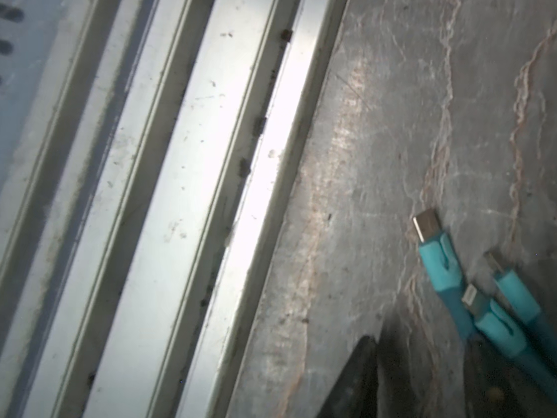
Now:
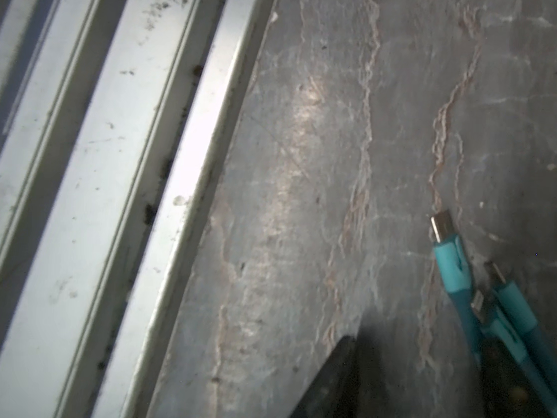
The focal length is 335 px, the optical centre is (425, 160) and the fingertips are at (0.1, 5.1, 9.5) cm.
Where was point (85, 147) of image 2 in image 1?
[191, 103]
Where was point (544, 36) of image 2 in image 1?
out of view
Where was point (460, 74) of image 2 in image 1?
[544, 32]
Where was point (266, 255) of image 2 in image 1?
[351, 207]
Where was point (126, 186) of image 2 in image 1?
[226, 140]
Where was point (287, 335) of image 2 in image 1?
[371, 284]
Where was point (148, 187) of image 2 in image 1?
[243, 143]
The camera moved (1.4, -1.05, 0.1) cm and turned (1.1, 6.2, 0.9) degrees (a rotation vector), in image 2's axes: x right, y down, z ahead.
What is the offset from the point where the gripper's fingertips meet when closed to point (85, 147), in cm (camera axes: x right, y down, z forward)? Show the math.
In image 1: (191, 103)
Lens distortion: small
With the camera's turn undone = (191, 103) rotated by (-1.1, -6.2, -0.9) degrees = (132, 109)
Shift in x = 132 - 85 = 47 px
Pixels from centre = 132 - 425 = -293 px
Depth = (focal length · move right - pixels from centre · move ahead) / shift = (335 · 1.4 - (-293) · 0.1) / 47 = (469 - (-29.3)) / 47 = 498.3 / 47 = 10.6 cm
Right of the camera = (x - centre x) · depth / focal length = (85 - 425) · 10.6 / 335 = -10.8 cm
Down from the camera = (y - centre y) · depth / focal length = (147 - 160) · 10.6 / 335 = -0.4 cm
From the fingertips = (right, down, depth) - fingertips = (-10.8, -0.4, 10.6) - (0.1, 5.1, 9.5) = (-10.9, -5.5, 1.1) cm
Between the fingers? no
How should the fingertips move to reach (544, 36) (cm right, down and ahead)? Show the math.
In image 1: out of view, so can't triangulate
Estimated depth ≈ 11.4 cm
Right of the camera ≈ 4.1 cm
Down from the camera ≈ -3.9 cm
From the fingertips = (right, down, depth) - fingertips = (4.1, -3.9, 11.4) - (0.1, 5.1, 9.5) = (4.0, -9.0, 1.9) cm
Between the fingers? no
